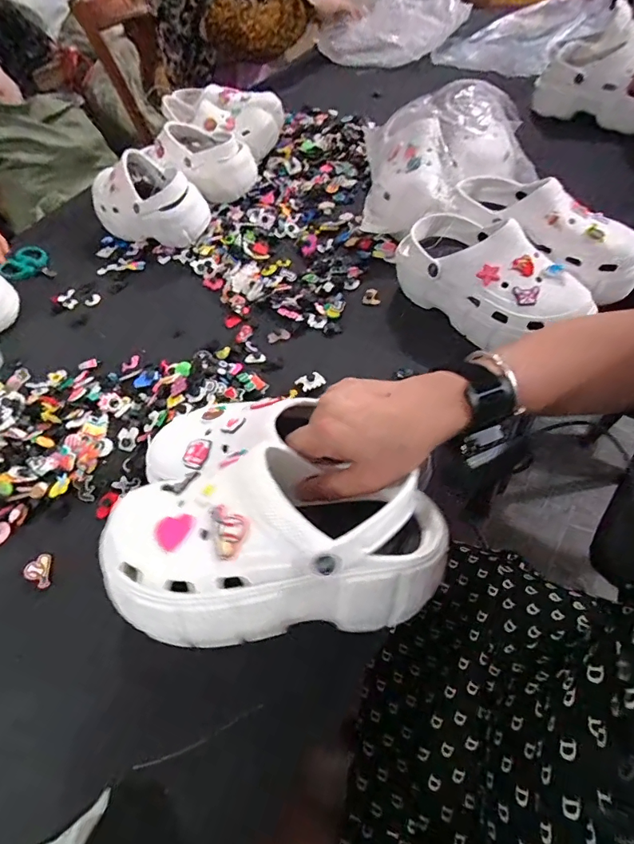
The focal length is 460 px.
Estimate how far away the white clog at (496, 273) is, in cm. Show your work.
Opposite edges: (396, 251), (597, 310)
Physical span ≈ 26.2 cm
Span in the image = sqrt((597 - 396)^2 + (310 - 251)^2) = 209 px
Distance from the camera = focal length * physical span / span in the image = 460 * 26.2 / 209 = 57.7 cm
